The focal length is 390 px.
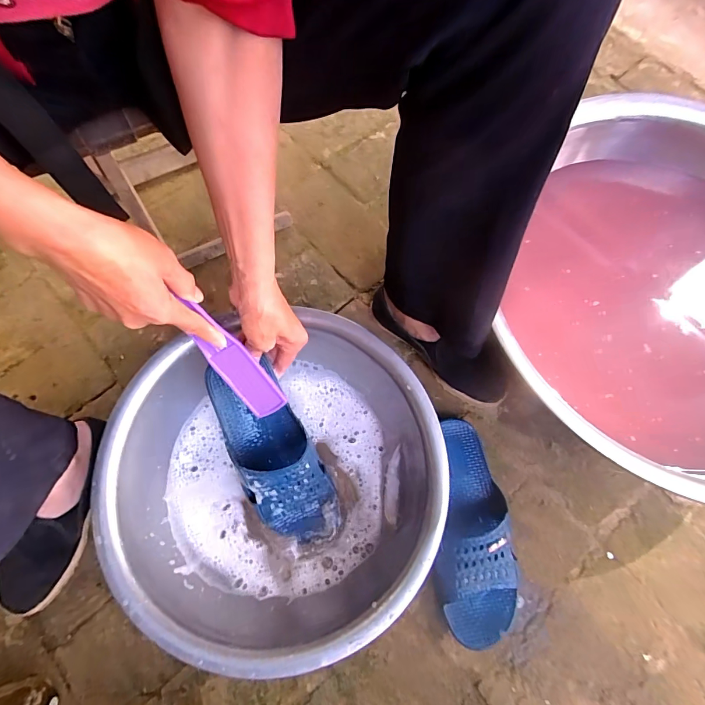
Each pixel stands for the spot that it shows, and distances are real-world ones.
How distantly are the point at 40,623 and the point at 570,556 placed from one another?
66.2 centimetres

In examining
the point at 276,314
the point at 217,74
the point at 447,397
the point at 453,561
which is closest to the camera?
the point at 217,74

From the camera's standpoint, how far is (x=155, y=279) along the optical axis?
319 mm

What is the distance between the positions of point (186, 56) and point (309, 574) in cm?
52.4

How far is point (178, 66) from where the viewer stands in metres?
0.286

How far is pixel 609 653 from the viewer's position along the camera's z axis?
460mm

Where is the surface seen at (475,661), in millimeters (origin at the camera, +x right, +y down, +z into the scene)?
(146, 366, 468)

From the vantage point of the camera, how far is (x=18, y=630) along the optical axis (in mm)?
478

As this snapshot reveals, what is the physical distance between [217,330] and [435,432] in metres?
0.263

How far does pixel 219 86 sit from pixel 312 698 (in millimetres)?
622

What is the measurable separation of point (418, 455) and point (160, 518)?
32.4 centimetres

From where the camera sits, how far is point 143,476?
480 mm

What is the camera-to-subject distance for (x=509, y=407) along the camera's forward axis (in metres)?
0.566

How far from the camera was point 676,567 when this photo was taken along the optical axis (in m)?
0.484

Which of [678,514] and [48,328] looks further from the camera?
[48,328]

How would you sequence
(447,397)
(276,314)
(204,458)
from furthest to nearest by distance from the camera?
1. (447,397)
2. (204,458)
3. (276,314)

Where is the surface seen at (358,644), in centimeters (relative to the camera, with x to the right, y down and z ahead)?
(0.6, 28.5, 38.5)

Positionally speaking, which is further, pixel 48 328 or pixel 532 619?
pixel 48 328

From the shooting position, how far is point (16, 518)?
0.399 m

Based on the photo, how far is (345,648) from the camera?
15.13 inches

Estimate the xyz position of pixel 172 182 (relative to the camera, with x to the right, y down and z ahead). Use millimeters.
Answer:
(-315, -298, 691)

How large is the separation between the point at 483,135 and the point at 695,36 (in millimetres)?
937

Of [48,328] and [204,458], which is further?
[48,328]
